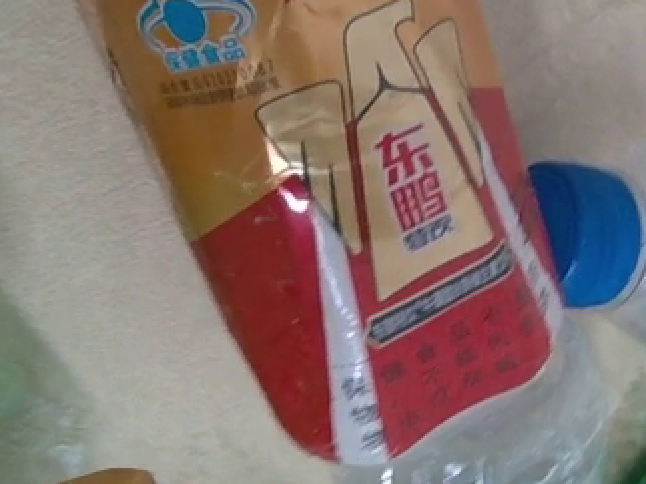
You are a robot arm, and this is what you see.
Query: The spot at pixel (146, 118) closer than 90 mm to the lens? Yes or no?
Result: no
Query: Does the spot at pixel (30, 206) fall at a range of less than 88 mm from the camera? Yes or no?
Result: no
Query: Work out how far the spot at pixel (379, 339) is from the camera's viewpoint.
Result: Its depth is about 120 mm.
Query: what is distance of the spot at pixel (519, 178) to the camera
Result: Close to 129 mm.
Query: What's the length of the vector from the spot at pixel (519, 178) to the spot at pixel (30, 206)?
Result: Somewhere around 92 mm.
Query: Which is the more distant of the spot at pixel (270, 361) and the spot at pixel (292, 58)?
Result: The spot at pixel (270, 361), by depth.
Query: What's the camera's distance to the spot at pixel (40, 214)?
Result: 156 mm, roughly.
